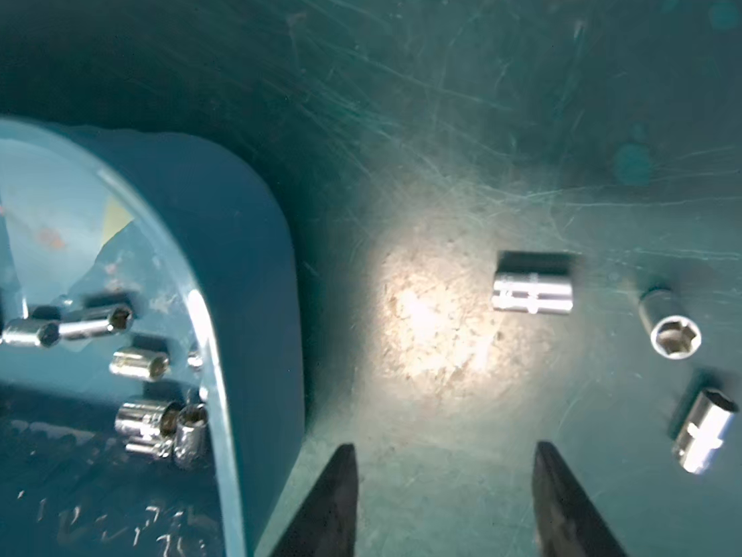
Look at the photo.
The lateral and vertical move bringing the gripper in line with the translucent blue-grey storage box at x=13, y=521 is 17.8 cm to the left and 9.5 cm down.
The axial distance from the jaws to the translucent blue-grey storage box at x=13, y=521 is 5.3 cm.
